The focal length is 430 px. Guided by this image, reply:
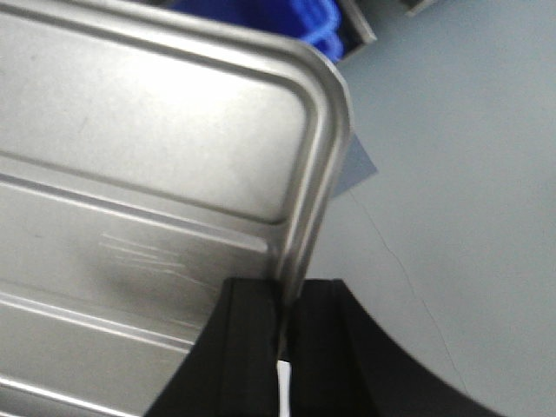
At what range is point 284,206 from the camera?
0.11 m

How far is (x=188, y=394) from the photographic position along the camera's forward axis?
66 millimetres

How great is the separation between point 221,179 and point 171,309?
3.5 centimetres

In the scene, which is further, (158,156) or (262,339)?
(158,156)

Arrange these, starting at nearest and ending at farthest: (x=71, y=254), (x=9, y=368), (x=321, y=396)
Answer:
(x=321, y=396)
(x=71, y=254)
(x=9, y=368)

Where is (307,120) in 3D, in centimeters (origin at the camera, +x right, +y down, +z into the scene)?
(0.7, -1.8, 10.7)

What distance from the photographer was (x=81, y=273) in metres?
0.10

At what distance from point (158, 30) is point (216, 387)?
0.263ft

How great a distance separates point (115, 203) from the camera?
0.385ft

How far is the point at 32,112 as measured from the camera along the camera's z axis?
115 millimetres

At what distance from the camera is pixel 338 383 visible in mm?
72

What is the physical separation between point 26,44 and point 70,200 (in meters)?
0.05

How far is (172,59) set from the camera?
10.8 cm

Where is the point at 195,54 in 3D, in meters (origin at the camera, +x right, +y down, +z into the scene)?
(-0.020, -0.034, 0.106)

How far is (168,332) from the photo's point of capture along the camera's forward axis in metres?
0.12

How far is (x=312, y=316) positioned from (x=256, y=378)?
0.077 feet

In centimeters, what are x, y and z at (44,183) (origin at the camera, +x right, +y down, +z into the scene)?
(-5.9, -0.2, 10.9)

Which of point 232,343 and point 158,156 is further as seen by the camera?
point 158,156

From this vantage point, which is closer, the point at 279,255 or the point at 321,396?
the point at 321,396

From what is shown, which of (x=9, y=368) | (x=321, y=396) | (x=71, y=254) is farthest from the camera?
(x=9, y=368)

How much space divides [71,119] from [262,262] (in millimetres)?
63

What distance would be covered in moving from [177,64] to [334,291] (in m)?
0.07

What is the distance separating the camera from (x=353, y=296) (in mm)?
97
